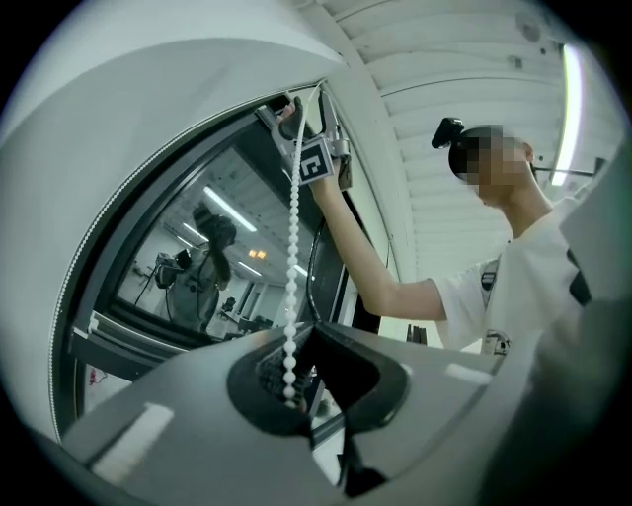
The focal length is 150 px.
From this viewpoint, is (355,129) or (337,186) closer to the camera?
(337,186)

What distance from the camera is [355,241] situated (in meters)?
0.268

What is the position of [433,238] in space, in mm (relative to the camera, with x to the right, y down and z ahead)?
(1724, -193, 1824)

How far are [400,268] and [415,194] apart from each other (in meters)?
1.268

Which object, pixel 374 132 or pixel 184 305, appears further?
pixel 374 132

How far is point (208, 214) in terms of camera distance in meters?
0.298

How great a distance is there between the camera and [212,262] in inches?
11.99

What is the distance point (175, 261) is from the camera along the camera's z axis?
23.7cm

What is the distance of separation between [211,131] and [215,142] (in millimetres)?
30

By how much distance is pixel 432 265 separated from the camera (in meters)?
2.321

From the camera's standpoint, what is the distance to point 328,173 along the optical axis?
0.195 meters

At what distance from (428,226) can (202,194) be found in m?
2.275

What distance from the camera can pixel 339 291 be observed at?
73.1cm

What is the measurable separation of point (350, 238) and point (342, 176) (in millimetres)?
129

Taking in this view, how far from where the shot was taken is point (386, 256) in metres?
1.512

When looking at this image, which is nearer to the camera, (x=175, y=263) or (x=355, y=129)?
(x=175, y=263)

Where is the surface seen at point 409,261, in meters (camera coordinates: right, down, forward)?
(1.517, 0.151, 2.139)

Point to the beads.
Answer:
(292,278)
